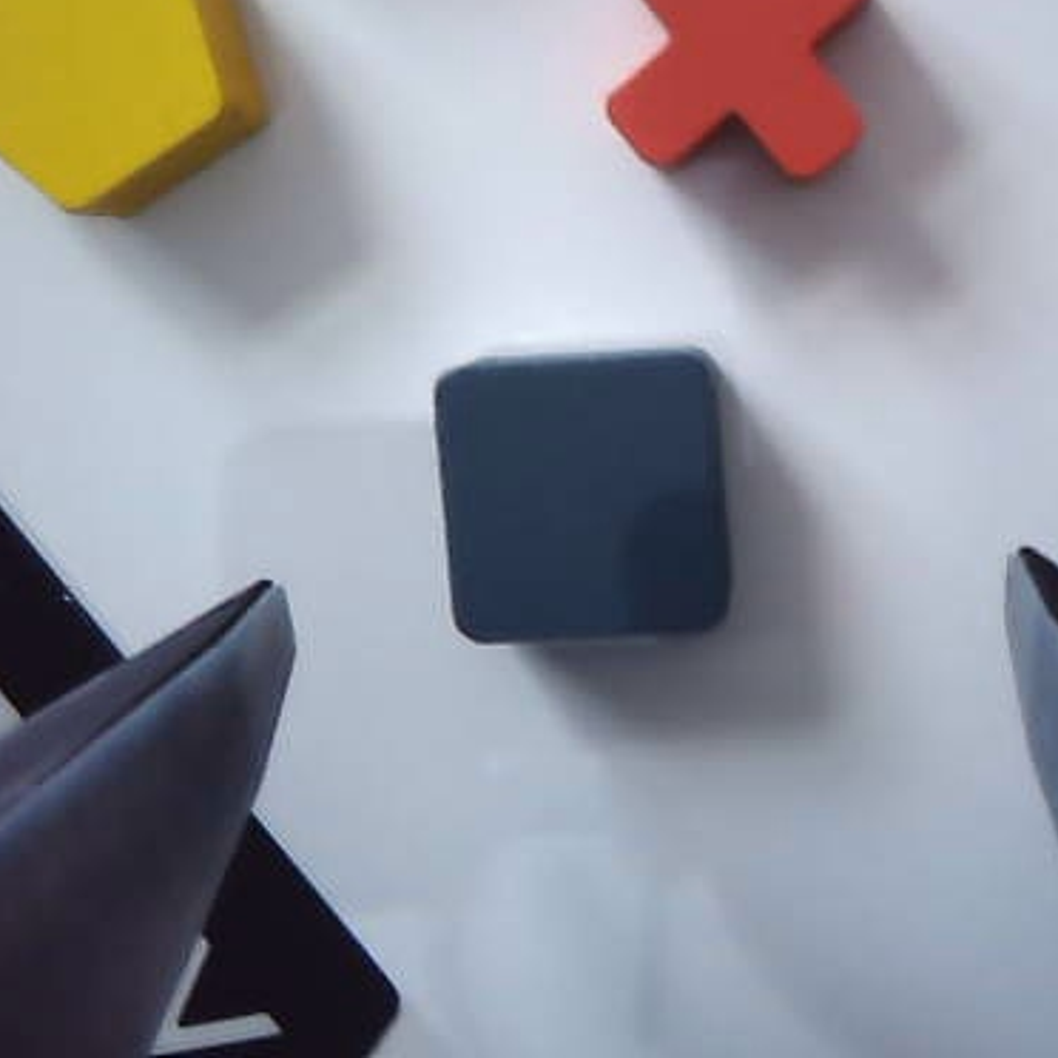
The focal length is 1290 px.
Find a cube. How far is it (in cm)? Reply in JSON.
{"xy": [587, 493], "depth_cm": 14.9}
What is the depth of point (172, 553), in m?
0.166
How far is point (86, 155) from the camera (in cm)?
15.0
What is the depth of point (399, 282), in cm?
16.1
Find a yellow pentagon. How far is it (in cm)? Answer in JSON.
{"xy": [89, 61], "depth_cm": 14.9}
